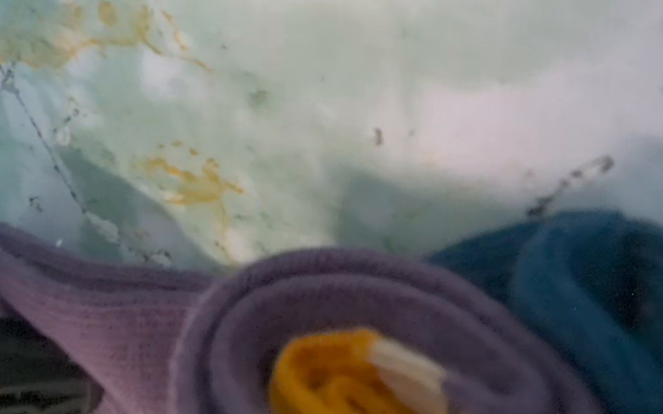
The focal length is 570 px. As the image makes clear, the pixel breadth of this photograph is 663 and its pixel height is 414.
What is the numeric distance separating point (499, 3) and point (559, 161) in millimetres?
21

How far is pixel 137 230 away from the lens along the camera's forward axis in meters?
0.116

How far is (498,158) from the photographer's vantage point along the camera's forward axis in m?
0.082

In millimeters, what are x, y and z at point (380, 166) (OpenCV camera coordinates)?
(7, -6, 90)

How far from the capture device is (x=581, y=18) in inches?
2.94

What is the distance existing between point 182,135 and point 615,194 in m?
0.070

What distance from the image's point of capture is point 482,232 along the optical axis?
8.5 cm

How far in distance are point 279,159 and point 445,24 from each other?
0.034 metres

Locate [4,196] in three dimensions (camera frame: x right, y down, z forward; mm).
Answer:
(-83, -3, 135)

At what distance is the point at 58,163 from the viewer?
0.404ft

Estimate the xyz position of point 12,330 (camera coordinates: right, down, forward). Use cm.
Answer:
(-6.3, 2.3, 10.7)

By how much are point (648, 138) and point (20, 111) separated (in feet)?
0.406

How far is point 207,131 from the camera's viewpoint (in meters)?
0.103

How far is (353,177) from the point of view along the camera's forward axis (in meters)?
0.092

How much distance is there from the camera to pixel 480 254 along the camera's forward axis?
8.3cm

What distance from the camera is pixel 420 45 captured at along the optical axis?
0.274 feet
